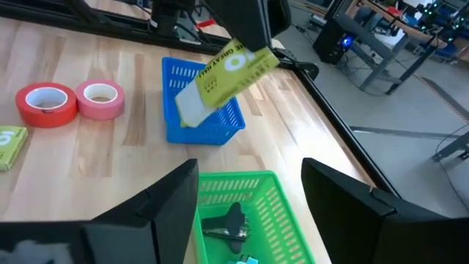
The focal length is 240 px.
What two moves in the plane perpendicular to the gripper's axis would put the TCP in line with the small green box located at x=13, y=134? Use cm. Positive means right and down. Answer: [-25.4, 4.0]
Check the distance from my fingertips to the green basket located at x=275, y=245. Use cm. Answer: 20.8
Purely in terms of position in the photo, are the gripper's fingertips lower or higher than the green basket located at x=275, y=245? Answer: higher
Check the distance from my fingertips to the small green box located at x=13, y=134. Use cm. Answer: 29.6
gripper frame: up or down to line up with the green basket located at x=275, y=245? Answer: down
